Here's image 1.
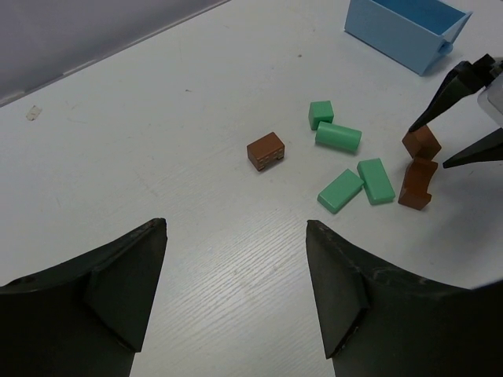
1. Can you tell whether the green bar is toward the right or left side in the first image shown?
Right.
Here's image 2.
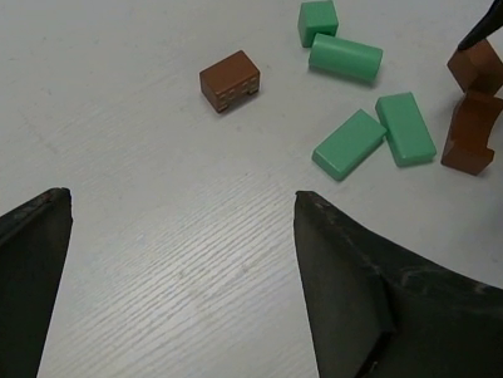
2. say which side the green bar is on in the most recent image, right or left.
Right.
